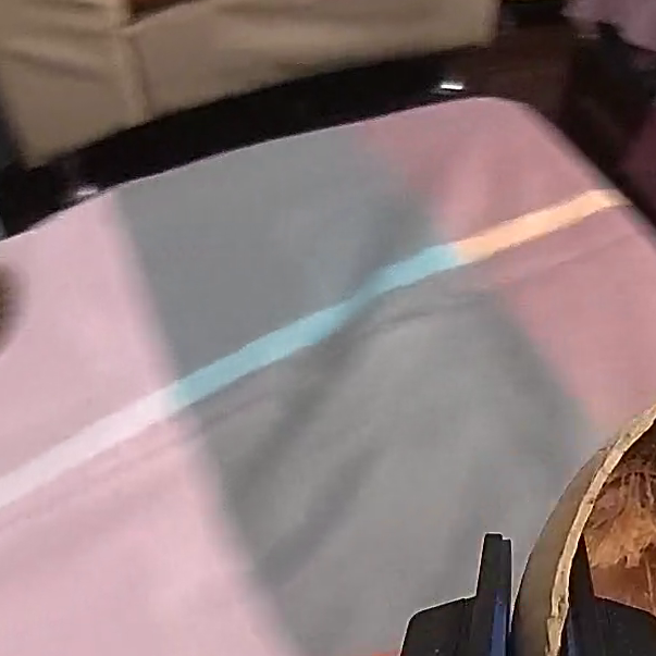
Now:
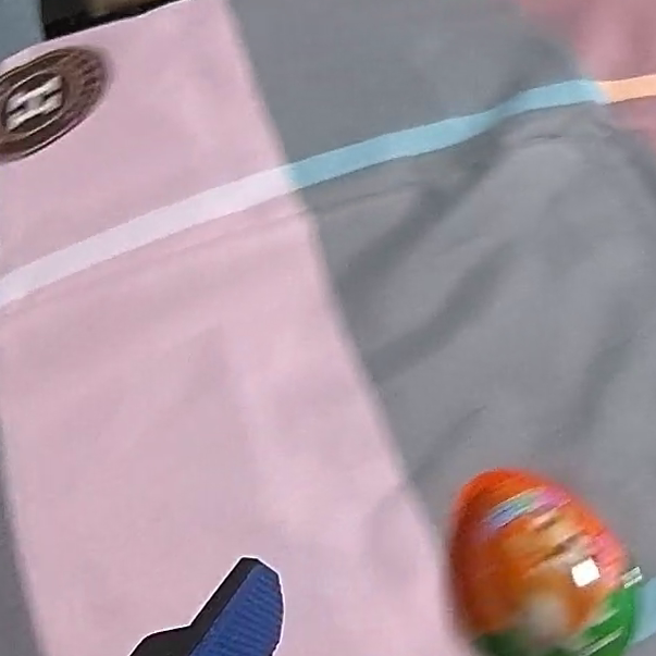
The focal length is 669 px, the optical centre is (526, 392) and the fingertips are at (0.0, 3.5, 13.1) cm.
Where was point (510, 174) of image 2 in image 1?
[372, 364]
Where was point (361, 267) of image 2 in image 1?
[242, 478]
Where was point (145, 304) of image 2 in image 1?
[67, 530]
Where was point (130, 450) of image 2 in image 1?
out of view
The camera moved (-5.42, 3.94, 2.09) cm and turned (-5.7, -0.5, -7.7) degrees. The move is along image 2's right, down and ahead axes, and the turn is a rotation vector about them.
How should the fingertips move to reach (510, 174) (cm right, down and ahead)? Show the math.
In image 1: (372, 364)
Lens distortion: small
Without the rotation = (372, 364) rotated by (5.7, 0.5, 7.7) degrees = (386, 277)
Shift in x = 386 - 510 = -124 px
Pixels from centre = 386 - 526 = -140 px
Depth = (focal length · move right - pixels from centre · move ahead) / shift = (669 · (-5.42) - (-140) · 2.09) / (-124) = (-3625.98 - (-292.6)) / (-124) = -3333.38 / (-124) = 26.9 cm
Right of the camera ≈ -0.7 cm
Down from the camera ≈ -9.1 cm
From the fingertips = (right, down, depth) - fingertips = (-0.7, -9.1, 26.9) - (0.0, 3.5, 13.1) = (-0.7, -12.6, 13.8) cm
Would the fingertips close on that exact spot? no
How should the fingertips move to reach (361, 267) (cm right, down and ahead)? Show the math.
In image 1: (242, 478)
Lens distortion: too large to triangulate
Estimated depth ≈ 23.3 cm
Right of the camera ≈ -5.9 cm
Down from the camera ≈ -4.5 cm
From the fingertips = (right, down, depth) - fingertips = (-5.9, -4.5, 23.3) - (0.0, 3.5, 13.1) = (-5.9, -8.0, 10.2) cm
Would the fingertips close on that exact spot? no
